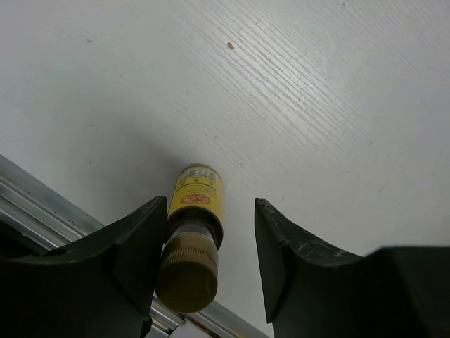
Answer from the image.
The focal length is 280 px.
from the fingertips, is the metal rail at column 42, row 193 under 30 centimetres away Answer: Yes.
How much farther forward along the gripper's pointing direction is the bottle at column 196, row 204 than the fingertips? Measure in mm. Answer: 8
